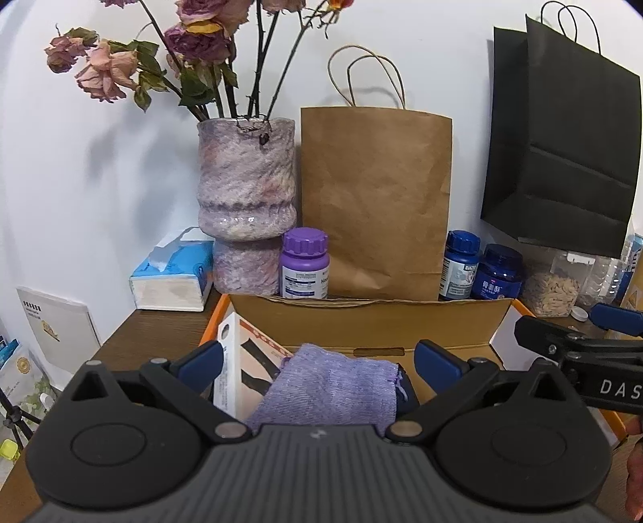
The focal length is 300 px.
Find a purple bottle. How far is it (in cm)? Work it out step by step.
Pixel: (306, 266)
Edge pixels: (281, 262), (329, 263)
Apparent size = √((329 - 281)² + (263 - 262)²) = 48 px
Real size ≈ 5.9 cm
Distance from the camera = focal length · real size / apparent size = 300 · 5.9 / 48 = 36.9 cm
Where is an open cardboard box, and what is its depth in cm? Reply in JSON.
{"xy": [370, 322], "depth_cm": 30.3}
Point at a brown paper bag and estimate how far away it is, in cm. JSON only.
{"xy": [374, 201], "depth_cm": 36.8}
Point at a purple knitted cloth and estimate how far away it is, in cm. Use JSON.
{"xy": [330, 390], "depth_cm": 21.3}
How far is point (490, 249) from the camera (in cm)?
41.5
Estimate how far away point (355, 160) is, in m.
0.357
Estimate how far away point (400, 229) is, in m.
0.374
